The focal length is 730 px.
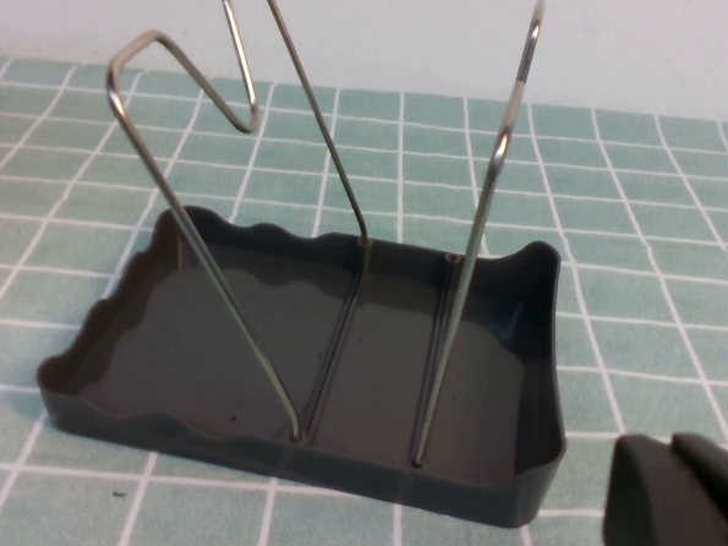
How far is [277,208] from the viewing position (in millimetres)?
453

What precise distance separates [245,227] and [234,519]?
6.87 inches

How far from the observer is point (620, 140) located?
0.56 metres

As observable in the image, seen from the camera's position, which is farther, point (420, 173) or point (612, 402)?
point (420, 173)

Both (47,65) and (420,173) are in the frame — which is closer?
(420,173)

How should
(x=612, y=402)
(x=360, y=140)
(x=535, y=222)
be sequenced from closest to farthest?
(x=612, y=402) → (x=535, y=222) → (x=360, y=140)

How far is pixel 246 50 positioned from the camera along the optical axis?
0.58m

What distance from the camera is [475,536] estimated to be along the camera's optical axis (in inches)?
11.42

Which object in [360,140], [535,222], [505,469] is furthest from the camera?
[360,140]

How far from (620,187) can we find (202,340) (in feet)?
1.02

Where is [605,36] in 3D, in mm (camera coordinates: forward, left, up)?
(565, -182, 179)

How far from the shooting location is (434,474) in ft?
0.94

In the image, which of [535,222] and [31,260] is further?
[535,222]

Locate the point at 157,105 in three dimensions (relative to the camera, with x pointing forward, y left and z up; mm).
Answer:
(544, 151, 122)

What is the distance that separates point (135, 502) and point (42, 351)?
0.10 metres

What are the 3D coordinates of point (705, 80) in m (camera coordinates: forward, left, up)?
(0.585, -0.268, 0.151)

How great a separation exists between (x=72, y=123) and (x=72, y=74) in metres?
0.08

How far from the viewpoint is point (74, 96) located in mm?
544

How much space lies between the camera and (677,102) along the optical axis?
1.959 feet

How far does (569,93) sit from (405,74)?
0.13 m

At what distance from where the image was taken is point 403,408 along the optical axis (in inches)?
13.22

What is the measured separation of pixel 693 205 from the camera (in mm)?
502

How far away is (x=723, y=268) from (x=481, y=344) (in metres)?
0.18
